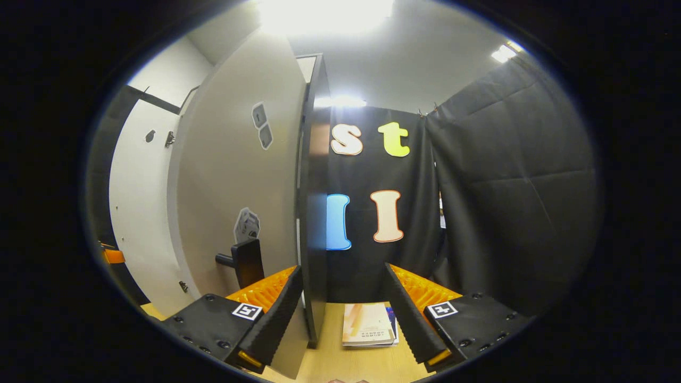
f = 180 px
depth of the surface at column 412, row 261
Measure in inches. 32.9 inches
Is it more than 20 inches from the camera to the surface at column 413, row 169? yes
Ranking the surface at column 473, row 183 and the surface at column 406, row 94 by distance from the camera, which comes out farther? the surface at column 406, row 94
